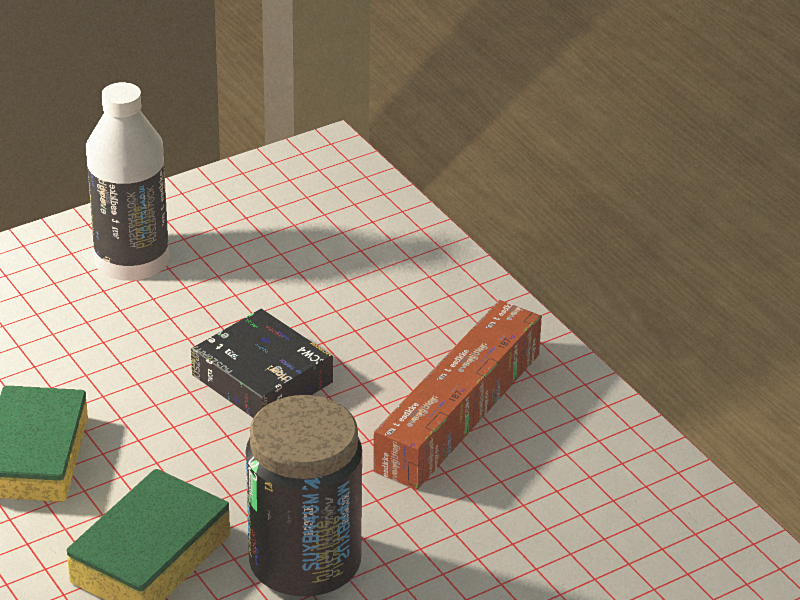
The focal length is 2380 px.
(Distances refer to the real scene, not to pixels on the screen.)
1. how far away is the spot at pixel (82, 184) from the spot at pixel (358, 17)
about 1.02 metres
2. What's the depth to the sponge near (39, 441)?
about 1.73 metres
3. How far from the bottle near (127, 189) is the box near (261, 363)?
about 0.19 metres
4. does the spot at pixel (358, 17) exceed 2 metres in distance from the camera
yes
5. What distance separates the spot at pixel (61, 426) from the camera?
about 1.74 metres
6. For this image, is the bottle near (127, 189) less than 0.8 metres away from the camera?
no
